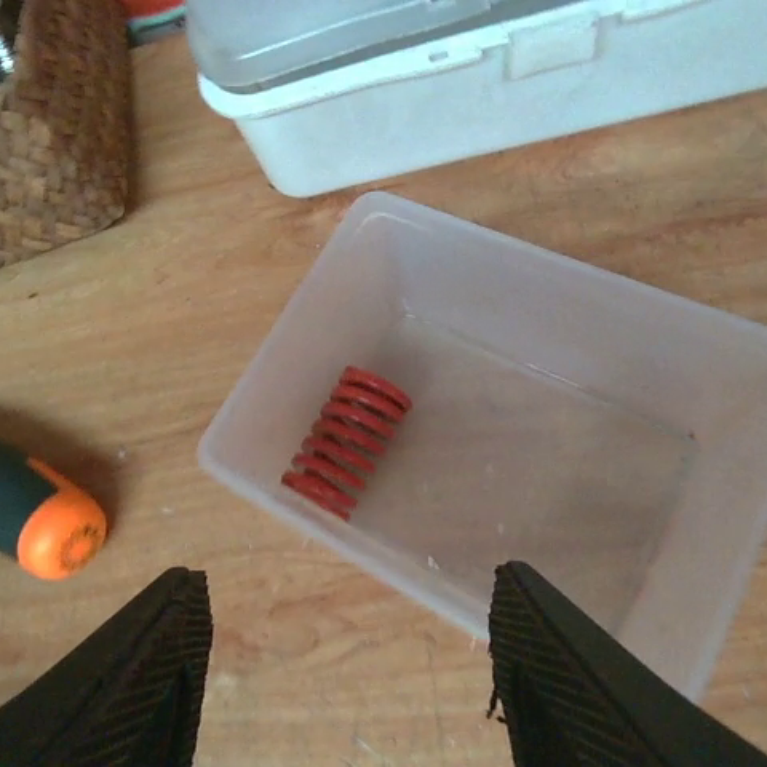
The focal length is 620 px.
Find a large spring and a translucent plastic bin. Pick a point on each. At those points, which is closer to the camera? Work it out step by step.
Large spring: pixel (347, 443), depth: about 23.1 cm
Translucent plastic bin: pixel (735, 481), depth: about 17.2 cm
Depths: 17.2 < 23.1
Closer to the camera: translucent plastic bin
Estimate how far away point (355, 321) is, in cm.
23.3
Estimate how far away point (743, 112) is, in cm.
27.2
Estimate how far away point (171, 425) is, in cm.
27.5
